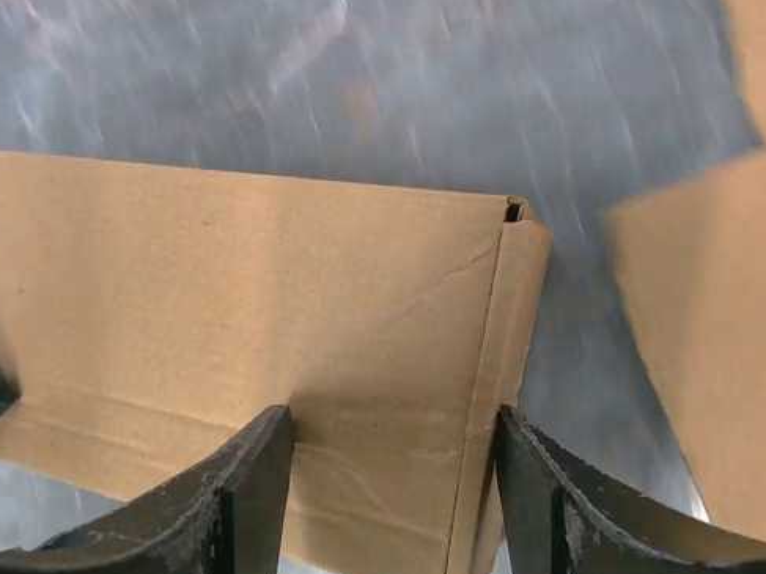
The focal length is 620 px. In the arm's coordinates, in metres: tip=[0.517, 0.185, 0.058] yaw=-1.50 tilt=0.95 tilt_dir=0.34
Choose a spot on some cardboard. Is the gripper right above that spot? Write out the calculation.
Cardboard: pixel (156, 302)
Going straight down, the gripper lands at: (390, 422)
Offset right in the picture ~ -0.062 m
Offset up in the picture ~ 0.030 m
Picture right, in the arm's axes = (cos(yaw), sin(yaw)) = (cos(-1.50), sin(-1.50)) = (0.071, -0.997)
Picture up, in the arm's axes = (-sin(yaw), cos(yaw)) = (0.997, 0.071)
Move = offset right * picture right + offset up * picture up = -0.062 * (0.071, -0.997) + 0.030 * (0.997, 0.071) = (0.026, 0.064) m
New position = tip + move = (0.517, 0.185) + (0.026, 0.064) = (0.543, 0.249) m
Length of the move = sqrt(0.026**2 + 0.064**2) = 0.069 m
Lined up (within 0.02 m)? 0.069 >= 0.02, so no
